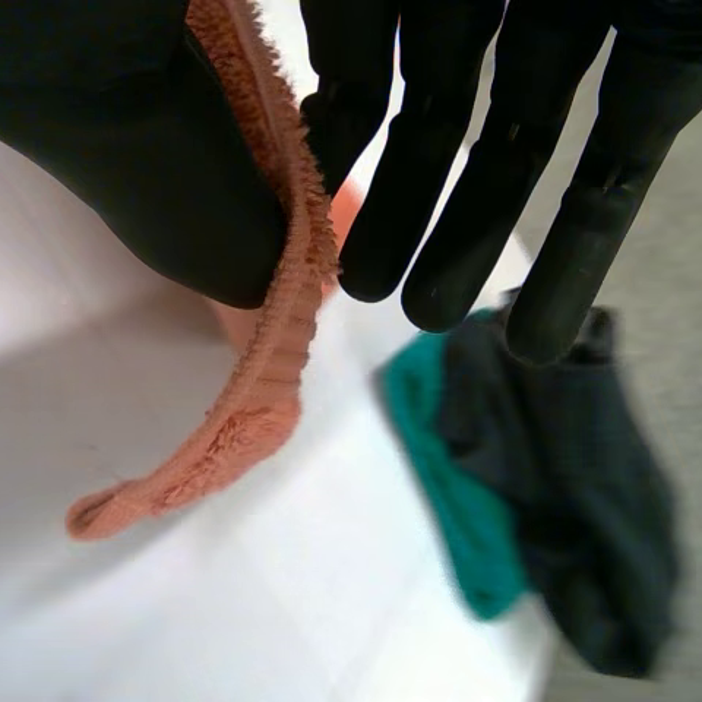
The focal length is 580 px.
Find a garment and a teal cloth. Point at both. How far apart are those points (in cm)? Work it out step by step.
Garment: at (549, 435), depth ≈ 30.2 cm
Teal cloth: at (474, 518), depth ≈ 34.5 cm
Gap across the image ≈ 6.4 cm
Depth gap = 34.5 - 30.2 = 4.3 cm
Total distance = sqrt(gap across the image^2 + depth gap^2) = sqrt(6.4^2 + 4.3^2) = 7.7 cm
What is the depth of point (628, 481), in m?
0.297
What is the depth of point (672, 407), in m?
0.685
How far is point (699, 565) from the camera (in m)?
0.740
